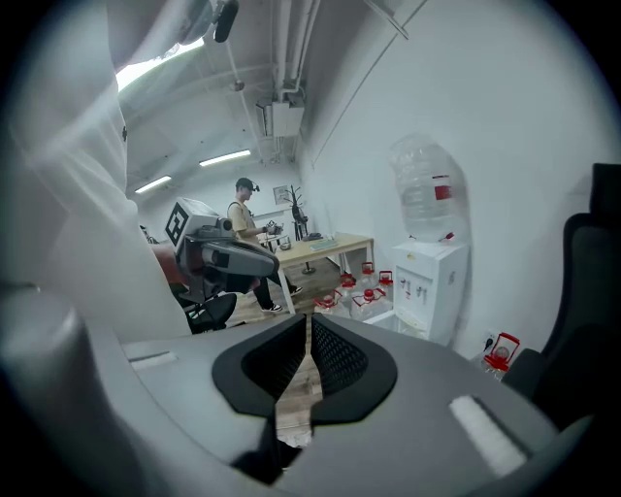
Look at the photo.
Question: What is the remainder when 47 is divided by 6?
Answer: The remainder is 5.

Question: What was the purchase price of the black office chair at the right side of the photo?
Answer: The photo cannot show that.

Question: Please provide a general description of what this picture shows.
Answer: A fisheye view past black gripper jaws shows a white-walled room with a water dispenser, several clear bottles with red handles, a wooden table and a person standing beside it.

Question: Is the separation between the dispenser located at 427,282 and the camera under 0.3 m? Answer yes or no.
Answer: no

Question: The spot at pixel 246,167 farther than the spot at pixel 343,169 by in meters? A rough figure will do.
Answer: 2.4 m

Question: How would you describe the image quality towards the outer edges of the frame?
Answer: Dark, blurred and distorted.

